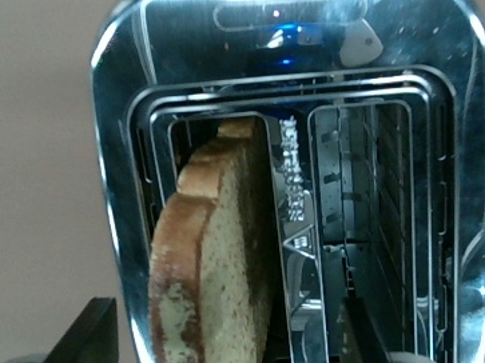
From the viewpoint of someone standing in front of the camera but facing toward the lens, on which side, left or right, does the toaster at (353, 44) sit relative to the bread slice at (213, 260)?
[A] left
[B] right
[A] left
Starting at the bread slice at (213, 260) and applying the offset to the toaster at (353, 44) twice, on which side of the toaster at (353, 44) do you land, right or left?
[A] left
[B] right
[B] right
